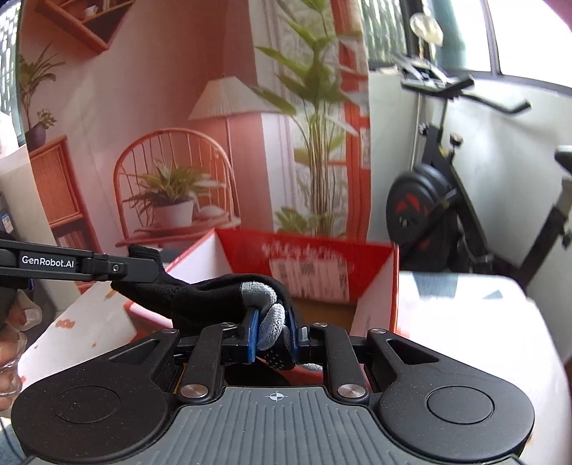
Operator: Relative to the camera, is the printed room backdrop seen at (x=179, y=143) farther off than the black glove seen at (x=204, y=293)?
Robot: Yes.
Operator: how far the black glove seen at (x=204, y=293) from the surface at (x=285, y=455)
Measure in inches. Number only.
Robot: 4.9
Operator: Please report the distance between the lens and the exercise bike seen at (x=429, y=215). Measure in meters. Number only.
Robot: 0.928
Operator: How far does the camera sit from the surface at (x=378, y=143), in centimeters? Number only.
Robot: 119.3
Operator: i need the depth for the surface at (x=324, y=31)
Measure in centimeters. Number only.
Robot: 64.6
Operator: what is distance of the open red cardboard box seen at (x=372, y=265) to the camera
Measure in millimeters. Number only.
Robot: 378
